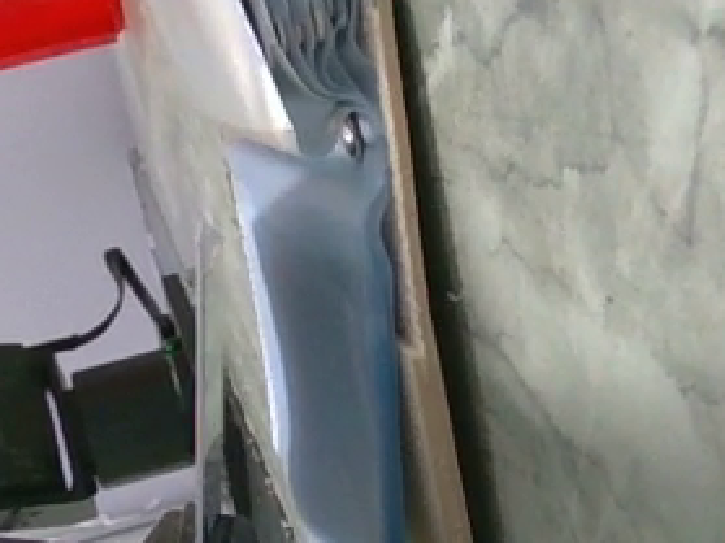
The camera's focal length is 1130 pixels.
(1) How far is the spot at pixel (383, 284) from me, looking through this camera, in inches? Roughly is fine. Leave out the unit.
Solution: 5
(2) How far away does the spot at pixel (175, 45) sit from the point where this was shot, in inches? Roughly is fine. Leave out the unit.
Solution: 12
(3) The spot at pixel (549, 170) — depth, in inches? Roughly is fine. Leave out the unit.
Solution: 3
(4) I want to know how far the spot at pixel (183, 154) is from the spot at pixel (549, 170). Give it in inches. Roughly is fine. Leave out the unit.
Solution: 12
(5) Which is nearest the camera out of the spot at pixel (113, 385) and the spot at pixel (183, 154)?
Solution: spot at pixel (183, 154)
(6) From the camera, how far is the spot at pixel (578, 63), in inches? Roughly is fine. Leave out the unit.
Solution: 3
